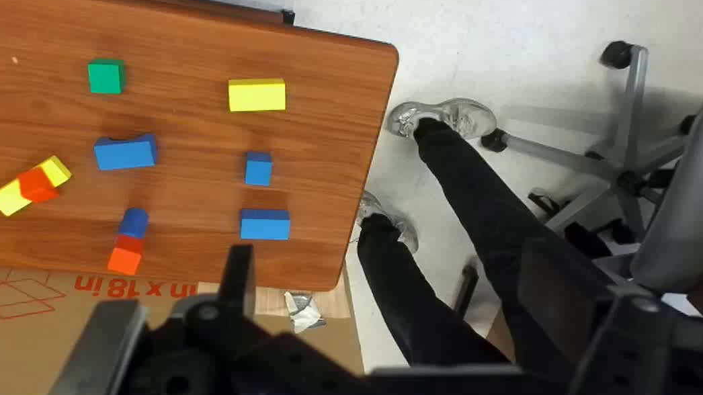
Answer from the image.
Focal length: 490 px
Query: Suppose wrapping paper unrolled sideways across the frame reached the cube at (107, 79) first and the blue block at (266, 224) second. Which edge, right or left, did it start at?
1) left 2) right
Result: 1
Query: Someone behind the camera has a finger on the blue block at (266, 224). Should I tell them to slide it left or right to reach the cube at (107, 79)?
1) left 2) right
Result: 1
